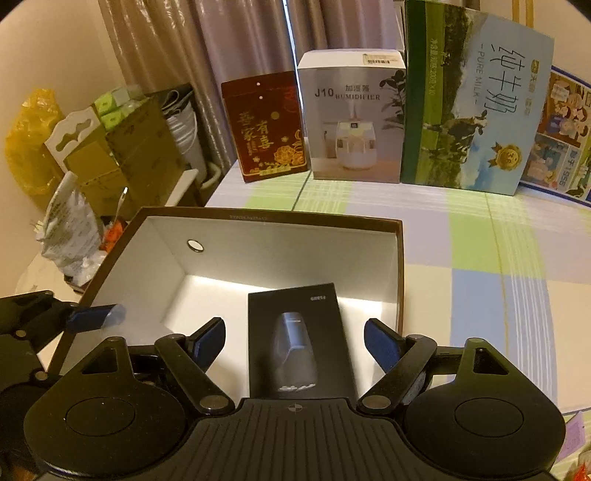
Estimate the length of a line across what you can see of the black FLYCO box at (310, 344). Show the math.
True size ≈ 7.7 cm
Edges: (248, 348), (346, 342)
Size in the image = √((346 - 248)² + (348 - 342)²) = 98 px
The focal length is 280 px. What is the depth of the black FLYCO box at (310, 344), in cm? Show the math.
Depth = focal length × true size / size in the image = 280 × 7.7 / 98 = 22.0 cm
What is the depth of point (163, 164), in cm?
99.3
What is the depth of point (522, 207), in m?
0.315
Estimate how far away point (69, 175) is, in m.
0.617
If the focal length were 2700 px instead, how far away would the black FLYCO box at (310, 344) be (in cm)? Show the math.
Depth = focal length × true size / size in the image = 2700 × 7.7 / 98 = 212.1 cm
